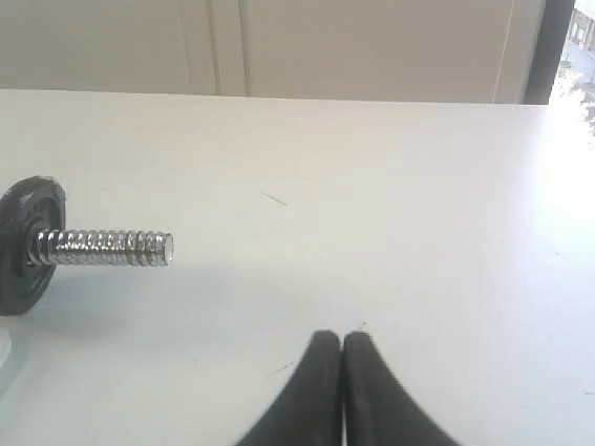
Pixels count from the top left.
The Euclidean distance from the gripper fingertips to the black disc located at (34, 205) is 25.8 centimeters.
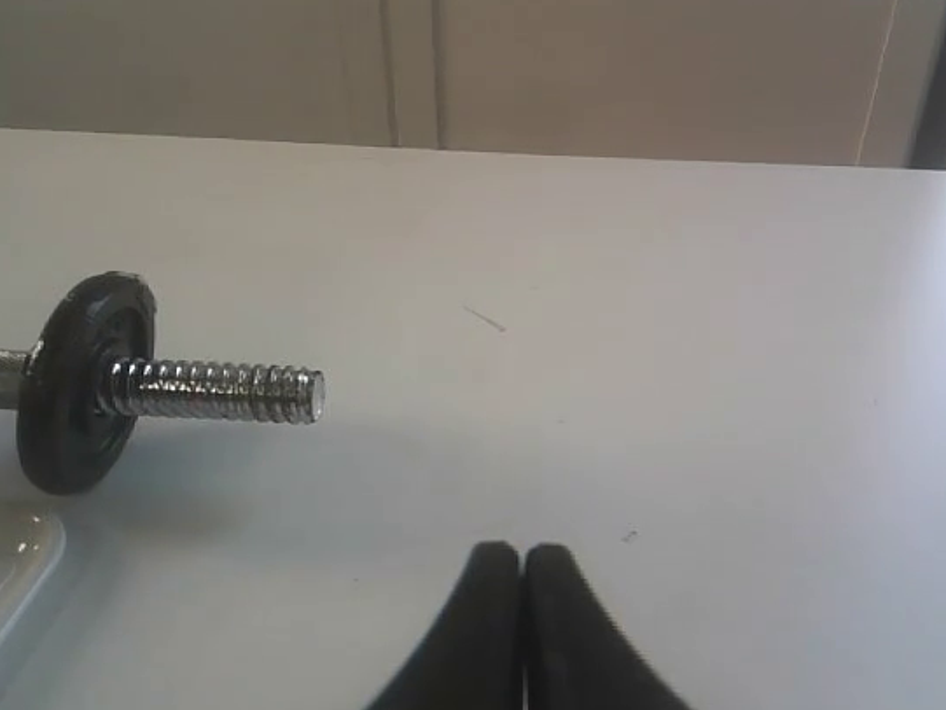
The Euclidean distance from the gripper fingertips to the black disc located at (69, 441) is 24.4 centimeters.
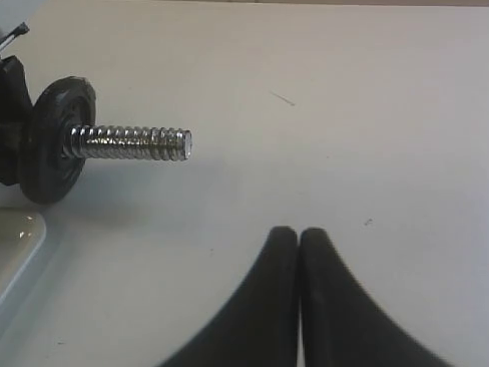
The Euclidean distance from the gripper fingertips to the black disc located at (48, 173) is 24.2 centimeters.
